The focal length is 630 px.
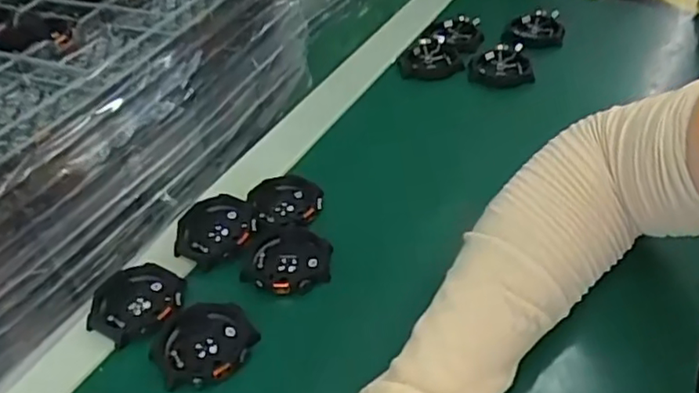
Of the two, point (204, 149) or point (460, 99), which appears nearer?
point (204, 149)

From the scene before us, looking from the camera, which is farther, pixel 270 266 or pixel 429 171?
pixel 429 171

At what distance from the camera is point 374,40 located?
613mm

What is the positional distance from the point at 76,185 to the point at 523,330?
0.824 ft

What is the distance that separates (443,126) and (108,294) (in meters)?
0.309

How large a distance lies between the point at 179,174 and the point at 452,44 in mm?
290

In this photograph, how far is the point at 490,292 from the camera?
30.2cm

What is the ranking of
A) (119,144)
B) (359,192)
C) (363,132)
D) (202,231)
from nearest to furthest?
(119,144) < (202,231) < (363,132) < (359,192)

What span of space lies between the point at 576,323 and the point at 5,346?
316 millimetres

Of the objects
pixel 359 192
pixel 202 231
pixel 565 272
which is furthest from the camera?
pixel 359 192

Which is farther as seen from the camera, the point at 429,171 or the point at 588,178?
the point at 429,171

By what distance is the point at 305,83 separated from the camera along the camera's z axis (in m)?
0.552

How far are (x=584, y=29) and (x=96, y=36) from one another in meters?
0.433

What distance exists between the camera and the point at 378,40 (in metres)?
0.622

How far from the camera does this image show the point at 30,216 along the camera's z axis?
33.3 cm

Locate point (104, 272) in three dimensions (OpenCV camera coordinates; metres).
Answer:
(-0.151, 0.047, 0.386)

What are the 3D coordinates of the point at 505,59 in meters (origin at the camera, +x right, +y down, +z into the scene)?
(0.138, -0.122, 0.554)

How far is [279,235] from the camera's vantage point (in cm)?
40.5

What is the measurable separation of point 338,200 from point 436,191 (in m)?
0.102

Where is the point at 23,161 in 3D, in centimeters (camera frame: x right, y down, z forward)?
(-16.7, -1.8, 32.1)

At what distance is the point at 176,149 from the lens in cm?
41.2

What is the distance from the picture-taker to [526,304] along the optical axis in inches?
11.95
